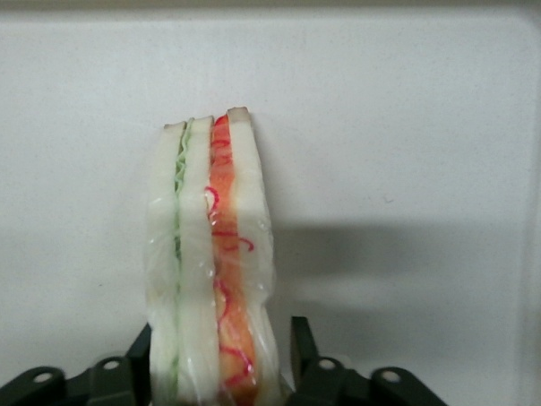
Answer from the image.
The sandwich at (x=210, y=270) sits 5.1 centimetres from the gripper's fingertips.
